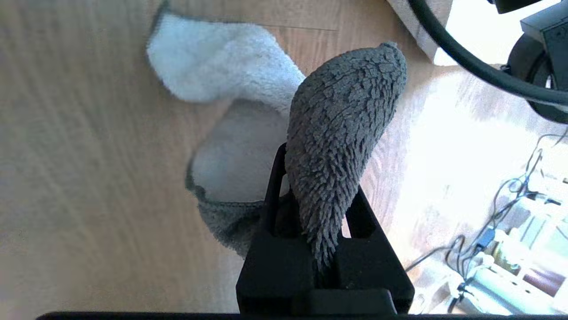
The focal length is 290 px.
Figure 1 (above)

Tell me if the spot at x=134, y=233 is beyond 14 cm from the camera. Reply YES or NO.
YES
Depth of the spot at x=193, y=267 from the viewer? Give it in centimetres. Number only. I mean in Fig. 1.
34.8
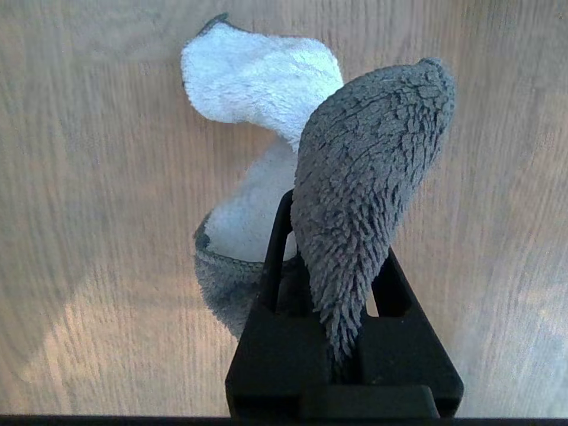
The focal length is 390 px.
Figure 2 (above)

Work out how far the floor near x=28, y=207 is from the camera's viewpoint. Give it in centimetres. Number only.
30.2
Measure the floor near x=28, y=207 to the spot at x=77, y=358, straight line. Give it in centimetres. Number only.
15.2
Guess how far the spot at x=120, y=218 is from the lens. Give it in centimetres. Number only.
31.7
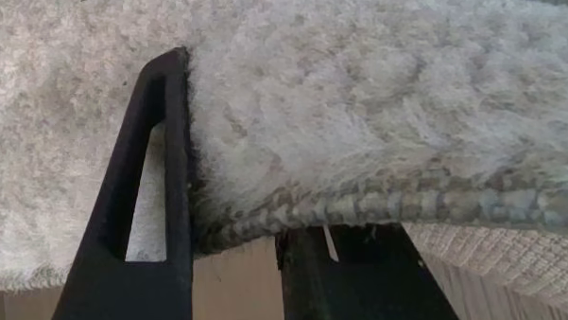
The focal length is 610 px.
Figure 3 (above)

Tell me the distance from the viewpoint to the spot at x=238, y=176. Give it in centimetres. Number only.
10.8
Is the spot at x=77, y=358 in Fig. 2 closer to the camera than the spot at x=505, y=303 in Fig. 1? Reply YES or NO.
YES
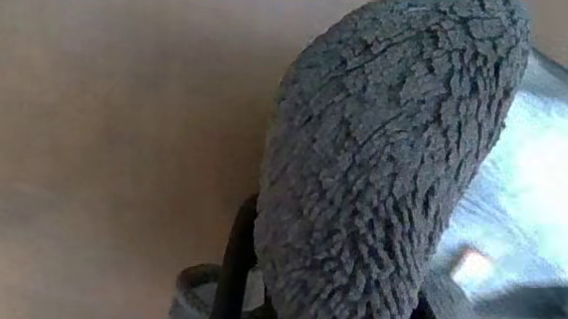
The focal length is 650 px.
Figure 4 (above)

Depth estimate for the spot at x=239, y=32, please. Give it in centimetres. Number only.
18.1
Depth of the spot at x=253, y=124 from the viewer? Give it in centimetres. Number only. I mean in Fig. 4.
18.9
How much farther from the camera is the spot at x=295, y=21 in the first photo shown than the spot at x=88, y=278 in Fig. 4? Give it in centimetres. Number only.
13.0
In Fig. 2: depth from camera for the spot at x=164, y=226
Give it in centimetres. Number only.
32.5
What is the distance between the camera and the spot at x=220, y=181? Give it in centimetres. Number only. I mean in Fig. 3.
10.9
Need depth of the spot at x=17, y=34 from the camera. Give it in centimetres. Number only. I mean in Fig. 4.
15.7
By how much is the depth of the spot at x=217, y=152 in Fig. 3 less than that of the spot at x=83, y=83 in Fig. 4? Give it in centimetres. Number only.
5.4
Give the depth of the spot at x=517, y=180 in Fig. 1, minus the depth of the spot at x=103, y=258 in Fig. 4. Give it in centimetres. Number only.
97.0
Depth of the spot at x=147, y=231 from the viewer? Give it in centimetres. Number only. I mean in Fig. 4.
18.1
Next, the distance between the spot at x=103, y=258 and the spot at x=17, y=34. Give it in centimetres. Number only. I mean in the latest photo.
6.3
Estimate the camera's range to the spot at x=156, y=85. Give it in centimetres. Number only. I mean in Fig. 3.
11.7
